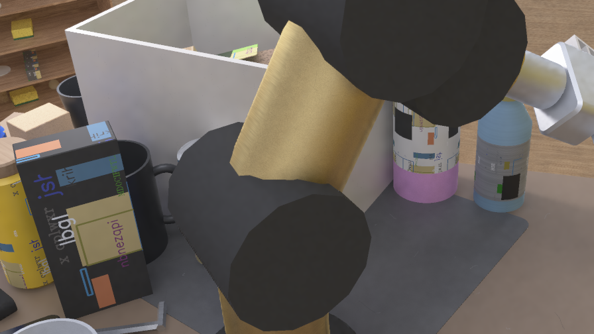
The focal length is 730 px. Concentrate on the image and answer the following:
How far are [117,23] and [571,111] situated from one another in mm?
508

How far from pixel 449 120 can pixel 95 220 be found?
1.108 ft

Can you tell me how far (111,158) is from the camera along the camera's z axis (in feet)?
2.155

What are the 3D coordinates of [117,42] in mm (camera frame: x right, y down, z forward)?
(-185, -129, 754)

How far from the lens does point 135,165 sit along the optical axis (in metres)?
0.807

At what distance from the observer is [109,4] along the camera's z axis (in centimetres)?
266.3

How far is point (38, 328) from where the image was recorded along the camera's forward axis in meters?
0.608

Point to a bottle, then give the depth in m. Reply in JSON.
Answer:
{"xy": [502, 157], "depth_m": 0.783}

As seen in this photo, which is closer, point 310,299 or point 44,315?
point 310,299

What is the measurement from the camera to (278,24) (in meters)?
0.505

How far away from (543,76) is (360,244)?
0.238 metres

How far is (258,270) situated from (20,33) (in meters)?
2.425

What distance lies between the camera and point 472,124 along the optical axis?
241.7 centimetres

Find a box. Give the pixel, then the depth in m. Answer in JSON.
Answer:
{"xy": [84, 217], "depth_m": 0.674}

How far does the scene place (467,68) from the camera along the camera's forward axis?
54.7 cm

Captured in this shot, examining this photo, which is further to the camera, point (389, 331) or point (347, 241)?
point (389, 331)

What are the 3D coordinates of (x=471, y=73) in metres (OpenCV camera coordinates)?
(0.132, -0.071, 0.551)

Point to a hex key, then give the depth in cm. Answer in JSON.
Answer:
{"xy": [141, 326], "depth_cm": 69.7}

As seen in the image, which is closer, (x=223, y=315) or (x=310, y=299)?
(x=310, y=299)

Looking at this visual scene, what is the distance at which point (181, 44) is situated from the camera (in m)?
0.949
